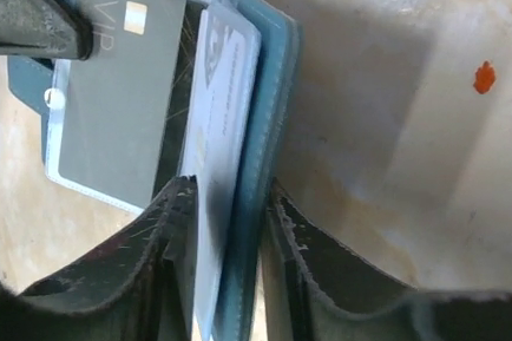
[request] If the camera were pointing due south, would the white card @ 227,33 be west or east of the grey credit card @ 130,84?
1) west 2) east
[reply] 1
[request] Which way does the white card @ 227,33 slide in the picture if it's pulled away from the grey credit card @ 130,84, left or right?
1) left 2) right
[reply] 2
